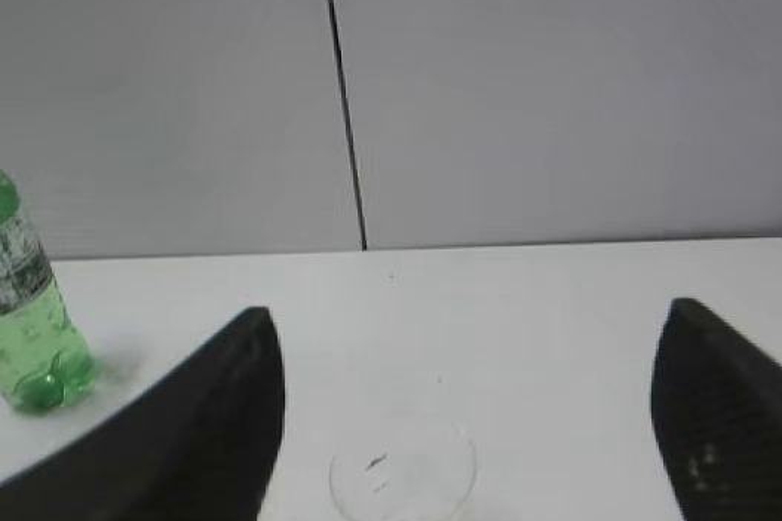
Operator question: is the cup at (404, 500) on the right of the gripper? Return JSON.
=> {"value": false}
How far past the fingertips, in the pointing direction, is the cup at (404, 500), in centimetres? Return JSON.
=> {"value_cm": 22.8}
